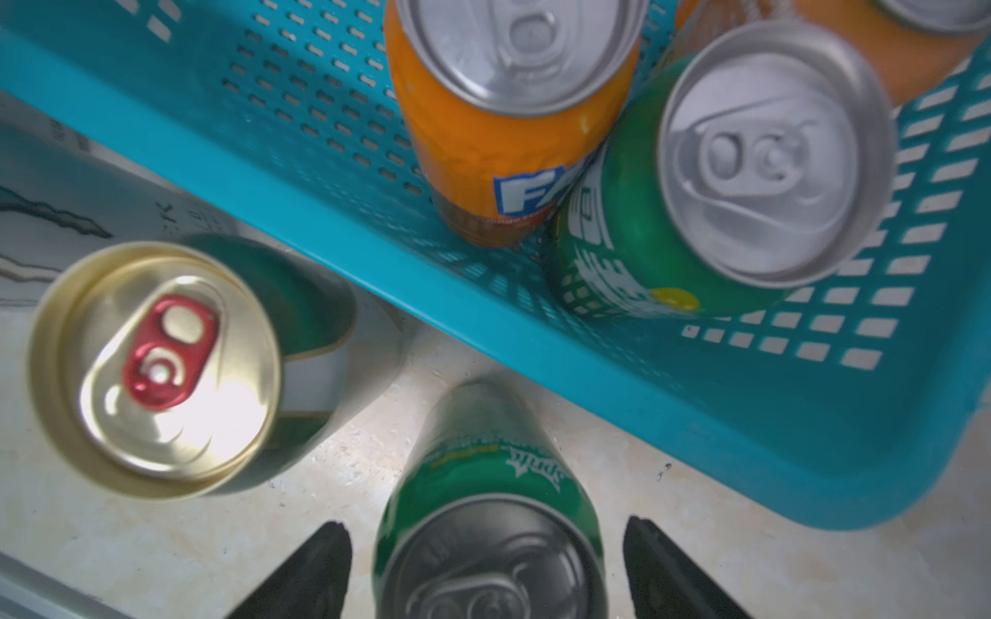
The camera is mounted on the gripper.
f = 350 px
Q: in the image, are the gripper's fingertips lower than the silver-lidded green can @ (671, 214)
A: yes
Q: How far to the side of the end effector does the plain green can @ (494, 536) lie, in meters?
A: 0.001 right
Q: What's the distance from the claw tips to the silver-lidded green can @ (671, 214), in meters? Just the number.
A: 0.086
